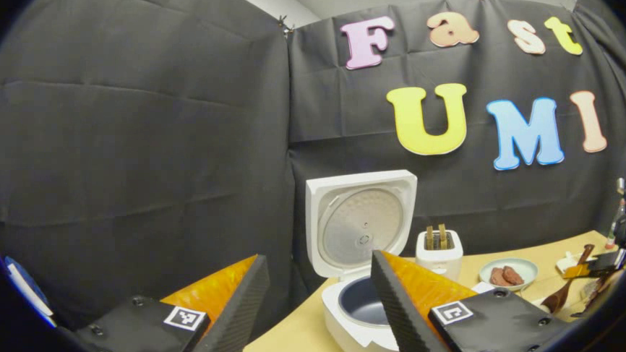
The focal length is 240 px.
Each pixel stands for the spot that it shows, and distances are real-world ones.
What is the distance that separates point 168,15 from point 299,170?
1051 mm

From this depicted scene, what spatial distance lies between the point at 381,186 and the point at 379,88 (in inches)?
28.35

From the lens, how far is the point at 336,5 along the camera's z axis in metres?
2.362

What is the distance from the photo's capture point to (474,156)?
0.756 metres

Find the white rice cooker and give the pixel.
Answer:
(358, 333)

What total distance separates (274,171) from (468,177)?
2.895 feet

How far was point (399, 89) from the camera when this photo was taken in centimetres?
90.5

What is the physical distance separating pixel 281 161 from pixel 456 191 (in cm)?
84.7

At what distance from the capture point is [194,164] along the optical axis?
74.4cm

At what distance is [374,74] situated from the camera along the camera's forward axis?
983 millimetres

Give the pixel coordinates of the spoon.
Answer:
(562, 295)

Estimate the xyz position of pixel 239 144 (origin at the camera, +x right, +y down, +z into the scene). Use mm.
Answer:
(-314, -150, 942)

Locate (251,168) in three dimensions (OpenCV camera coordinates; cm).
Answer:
(-27.1, -3.7, 99.7)

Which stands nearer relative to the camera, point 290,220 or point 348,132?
point 348,132

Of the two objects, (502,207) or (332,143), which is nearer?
(502,207)

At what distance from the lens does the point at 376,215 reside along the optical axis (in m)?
0.488

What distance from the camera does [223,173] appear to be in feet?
2.816

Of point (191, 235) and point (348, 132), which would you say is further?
point (348, 132)

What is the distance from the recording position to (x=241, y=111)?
3.114ft
